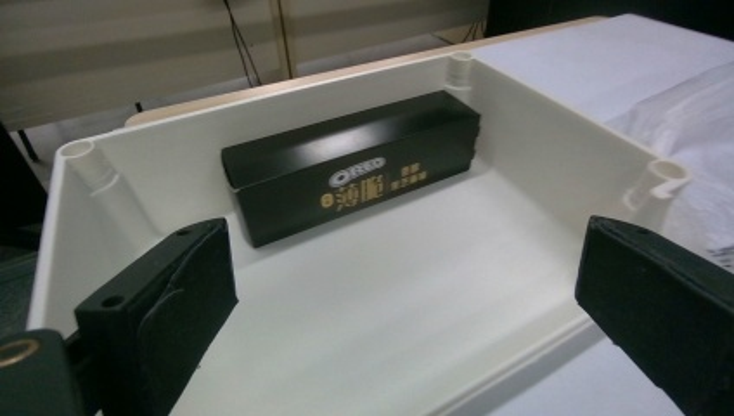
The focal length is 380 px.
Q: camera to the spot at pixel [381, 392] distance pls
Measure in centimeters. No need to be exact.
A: 19
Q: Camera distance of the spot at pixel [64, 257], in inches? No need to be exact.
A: 7
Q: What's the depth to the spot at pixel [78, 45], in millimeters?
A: 1112
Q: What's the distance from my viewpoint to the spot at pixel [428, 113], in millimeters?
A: 285
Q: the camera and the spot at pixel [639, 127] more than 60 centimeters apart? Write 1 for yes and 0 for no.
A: 0
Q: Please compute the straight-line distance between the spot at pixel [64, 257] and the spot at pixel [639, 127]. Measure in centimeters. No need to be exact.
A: 46
